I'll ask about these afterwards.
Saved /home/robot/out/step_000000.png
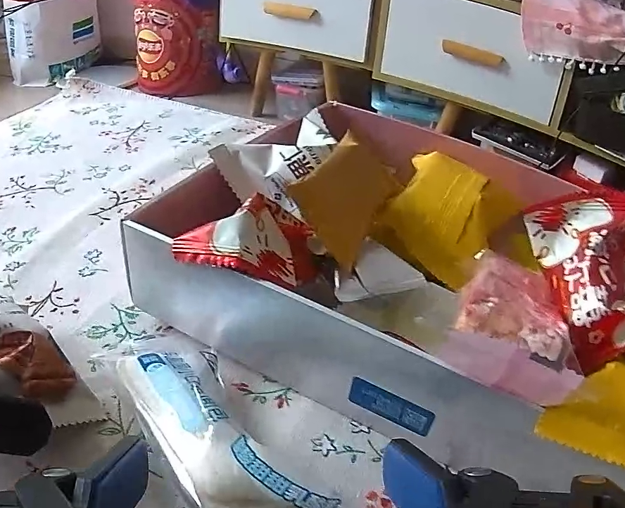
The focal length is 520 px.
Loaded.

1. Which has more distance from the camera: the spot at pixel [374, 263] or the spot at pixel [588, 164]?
spot at pixel [588, 164]
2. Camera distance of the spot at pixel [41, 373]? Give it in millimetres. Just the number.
156
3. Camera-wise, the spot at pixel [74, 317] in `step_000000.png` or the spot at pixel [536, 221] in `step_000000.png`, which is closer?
spot at pixel [536, 221] in `step_000000.png`
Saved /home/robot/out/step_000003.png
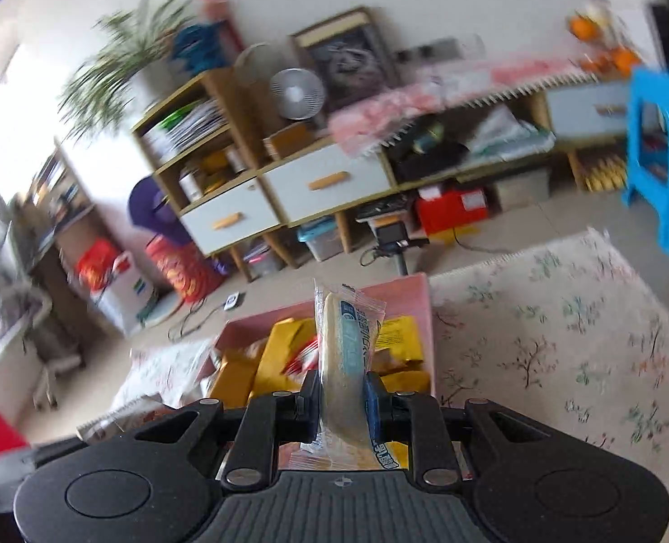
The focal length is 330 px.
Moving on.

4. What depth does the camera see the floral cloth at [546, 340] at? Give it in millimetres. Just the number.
243
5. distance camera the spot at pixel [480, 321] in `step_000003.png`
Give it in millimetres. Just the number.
295
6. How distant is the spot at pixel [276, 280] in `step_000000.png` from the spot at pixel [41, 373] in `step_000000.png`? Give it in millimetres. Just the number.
88
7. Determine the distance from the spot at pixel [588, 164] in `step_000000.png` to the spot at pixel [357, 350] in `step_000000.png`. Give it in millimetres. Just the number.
971
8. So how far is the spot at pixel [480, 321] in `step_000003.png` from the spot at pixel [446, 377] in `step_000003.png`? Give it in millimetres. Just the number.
69
